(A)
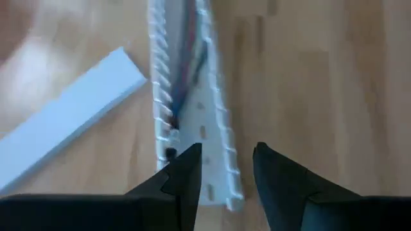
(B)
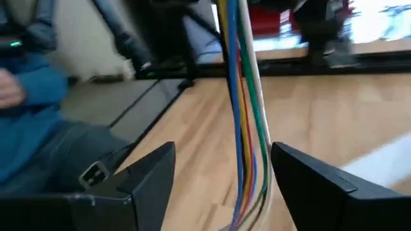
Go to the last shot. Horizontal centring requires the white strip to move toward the left.
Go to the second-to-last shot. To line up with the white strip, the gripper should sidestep left.
